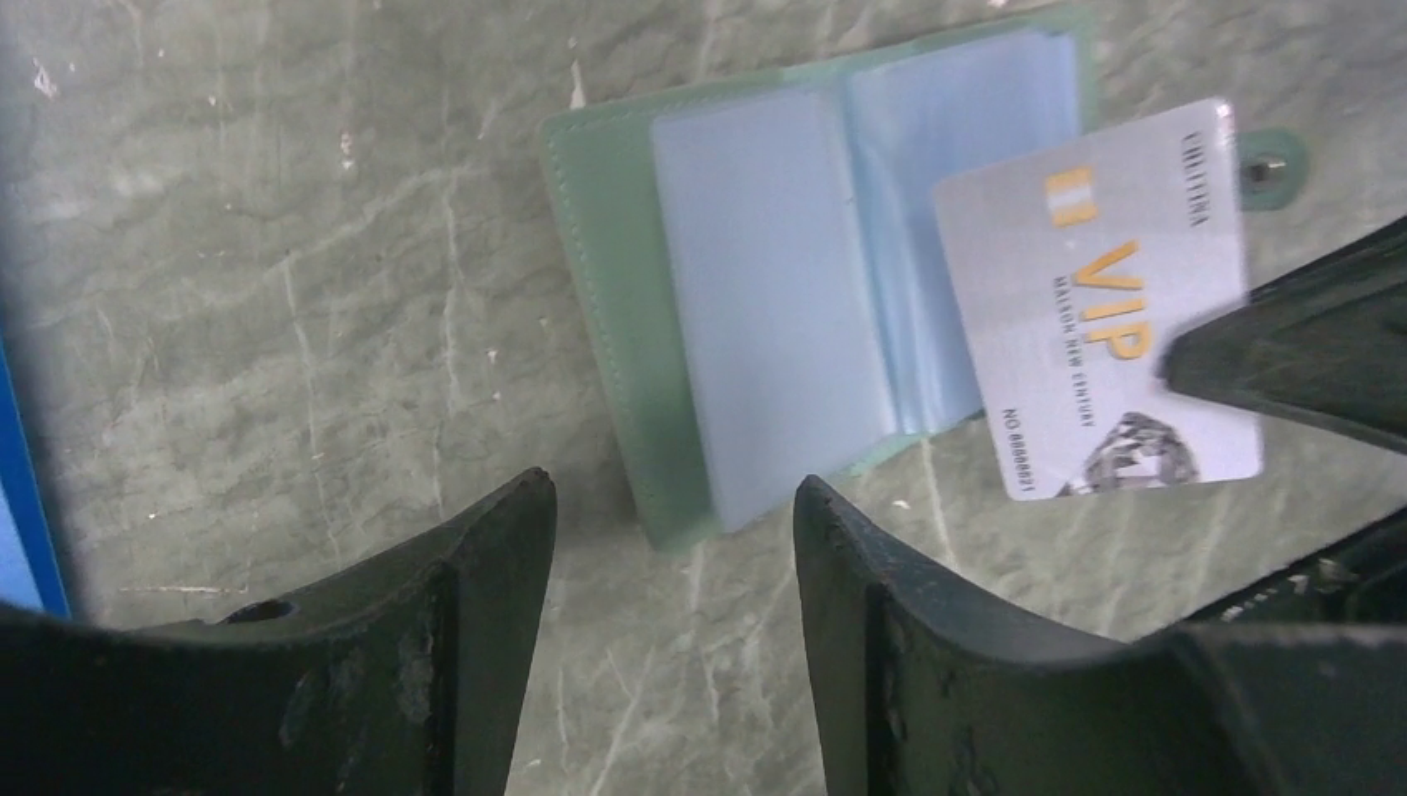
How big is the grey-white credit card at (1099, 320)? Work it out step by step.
Real size ≈ 8.1 cm
Opposite edges: (1081, 137), (1117, 487)
Size in the image = √((1117 - 1081)² + (487 - 137)²) = 352 px
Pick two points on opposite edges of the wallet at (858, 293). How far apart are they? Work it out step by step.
Real size ≈ 10.2 cm
Opposite edges: (810, 64), (893, 453)
Size in the image = √((893 - 810)² + (453 - 64)²) = 398 px
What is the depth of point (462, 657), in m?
0.091
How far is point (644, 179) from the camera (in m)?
0.152
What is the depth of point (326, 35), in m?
0.136
